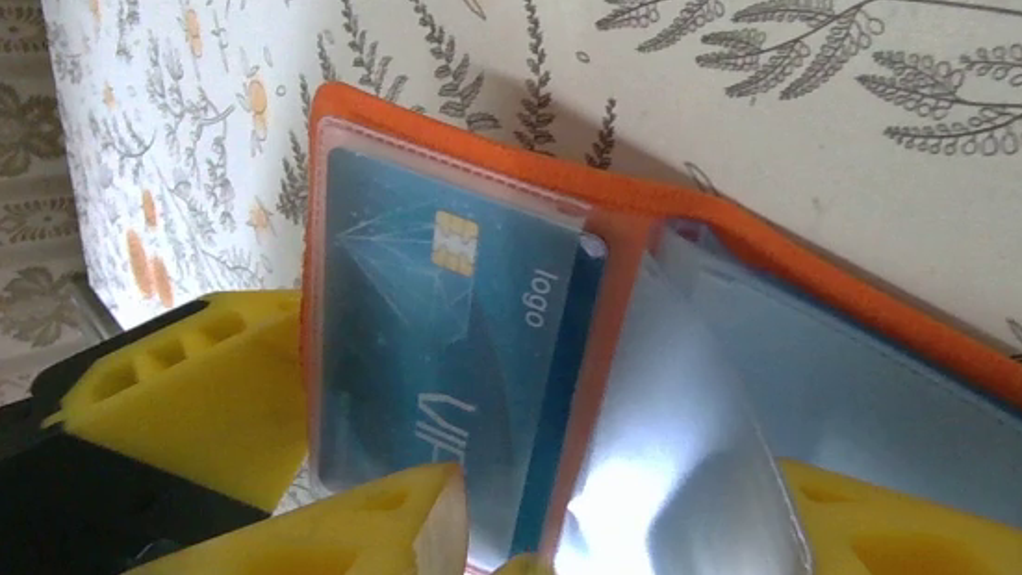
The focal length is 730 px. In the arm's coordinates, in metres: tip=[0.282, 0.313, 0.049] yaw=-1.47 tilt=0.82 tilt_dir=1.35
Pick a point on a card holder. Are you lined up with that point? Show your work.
Card holder: at (872, 390)
Where the gripper would land if lowered straight down: (714, 429)
Error right in the picture ≈ 0.022 m
Error up in the picture ≈ 0.012 m
Picture right, in the arm's axes = (cos(yaw), sin(yaw)) = (cos(-1.47), sin(-1.47)) = (0.101, -0.995)
Picture up, in the arm's axes = (-sin(yaw), cos(yaw)) = (0.995, 0.101)
Move = error right * picture right + error up * picture up = 0.022 * (0.101, -0.995) + 0.012 * (0.995, 0.101) = (0.014, -0.021) m
Target = tip + move = (0.282, 0.313) + (0.014, -0.021) = (0.296, 0.292) m
Distance to move = sqrt(0.014^2 + (-0.021)^2) = 0.025 m
Lined up (within 0.02 m)? 0.025 >= 0.02, so no
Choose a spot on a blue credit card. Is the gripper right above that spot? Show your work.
Blue credit card: at (444, 275)
Where the gripper would land if lowered straight down: (714, 429)
Error right in the picture ≈ -0.047 m
Error up in the picture ≈ 0.019 m
Picture right, in the arm's axes = (cos(yaw), sin(yaw)) = (cos(-1.47), sin(-1.47)) = (0.101, -0.995)
Picture up, in the arm's axes = (-sin(yaw), cos(yaw)) = (0.995, 0.101)
Move = error right * picture right + error up * picture up = -0.047 * (0.101, -0.995) + 0.019 * (0.995, 0.101) = (0.014, 0.049) m
Target = tip + move = (0.282, 0.313) + (0.014, 0.049) = (0.296, 0.362) m
Distance to move = sqrt(0.014^2 + 0.049^2) = 0.051 m
Lined up (within 0.02 m)? 0.051 >= 0.02, so no
